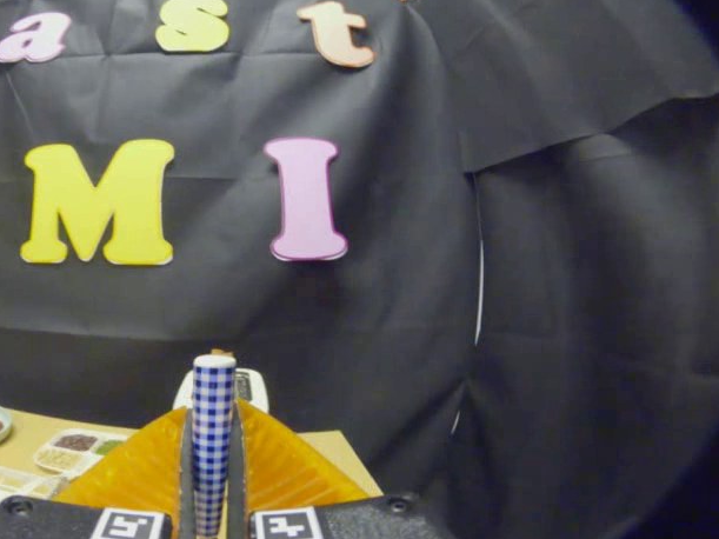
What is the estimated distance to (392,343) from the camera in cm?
82.8

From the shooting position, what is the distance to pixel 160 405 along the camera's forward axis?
65.5cm

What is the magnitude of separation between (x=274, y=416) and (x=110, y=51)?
106.2 centimetres

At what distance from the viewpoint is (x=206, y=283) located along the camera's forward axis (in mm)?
699

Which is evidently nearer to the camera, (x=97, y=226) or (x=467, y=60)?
(x=97, y=226)

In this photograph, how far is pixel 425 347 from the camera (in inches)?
33.48

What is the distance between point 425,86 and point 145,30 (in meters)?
0.736

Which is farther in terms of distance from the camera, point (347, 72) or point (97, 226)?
point (347, 72)

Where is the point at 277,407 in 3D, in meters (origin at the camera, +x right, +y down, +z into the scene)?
(-0.154, 0.337, 0.746)

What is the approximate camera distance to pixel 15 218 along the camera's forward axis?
0.544m

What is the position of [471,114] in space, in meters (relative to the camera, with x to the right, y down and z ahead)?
(0.317, -0.419, 0.852)

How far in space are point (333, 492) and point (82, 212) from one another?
0.788m

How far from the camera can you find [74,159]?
0.601 metres

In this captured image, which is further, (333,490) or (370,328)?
(370,328)

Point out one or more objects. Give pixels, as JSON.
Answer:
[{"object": "orange basket", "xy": [292, 471]}, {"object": "checked spoon", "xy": [212, 426]}]

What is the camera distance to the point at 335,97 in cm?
81.2

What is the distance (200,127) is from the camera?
708 mm

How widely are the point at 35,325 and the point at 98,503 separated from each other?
777 millimetres
